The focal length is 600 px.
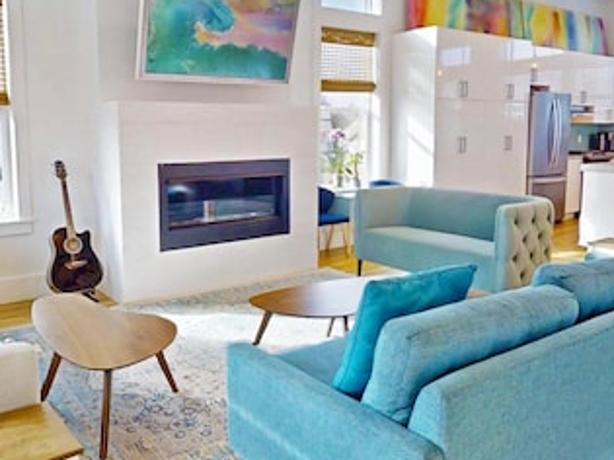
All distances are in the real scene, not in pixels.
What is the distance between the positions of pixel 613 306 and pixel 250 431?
1299 millimetres

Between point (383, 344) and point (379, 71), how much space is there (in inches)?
200

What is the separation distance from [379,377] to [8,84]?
357 cm

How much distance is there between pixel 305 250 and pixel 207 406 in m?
2.54

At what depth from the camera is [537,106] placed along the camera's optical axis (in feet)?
23.5

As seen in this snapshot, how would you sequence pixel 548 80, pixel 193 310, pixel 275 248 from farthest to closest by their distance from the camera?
pixel 548 80
pixel 275 248
pixel 193 310

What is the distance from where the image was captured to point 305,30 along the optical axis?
17.8ft

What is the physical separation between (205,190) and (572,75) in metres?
5.48

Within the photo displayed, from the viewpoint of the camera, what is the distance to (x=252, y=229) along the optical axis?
15.9ft

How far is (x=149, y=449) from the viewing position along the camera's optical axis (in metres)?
2.43

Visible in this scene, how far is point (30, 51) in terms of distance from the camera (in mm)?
4023

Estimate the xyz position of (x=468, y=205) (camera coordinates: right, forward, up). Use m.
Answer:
(1.25, 4.69, 0.20)

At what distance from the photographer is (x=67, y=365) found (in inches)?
124

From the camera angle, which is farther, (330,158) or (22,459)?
(330,158)

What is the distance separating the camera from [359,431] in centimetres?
159

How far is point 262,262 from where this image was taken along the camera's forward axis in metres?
4.93

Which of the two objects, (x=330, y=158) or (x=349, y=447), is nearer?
(x=349, y=447)

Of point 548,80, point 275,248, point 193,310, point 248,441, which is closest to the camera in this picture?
point 248,441

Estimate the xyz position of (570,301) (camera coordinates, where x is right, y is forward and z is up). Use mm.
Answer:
(819, 1927, -217)

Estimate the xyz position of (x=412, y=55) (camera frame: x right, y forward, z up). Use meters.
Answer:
(1.09, 6.12, 1.82)

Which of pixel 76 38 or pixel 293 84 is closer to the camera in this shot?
pixel 76 38

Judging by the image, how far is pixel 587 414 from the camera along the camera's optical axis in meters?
1.91

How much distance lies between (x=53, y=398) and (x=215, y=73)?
2.70 m
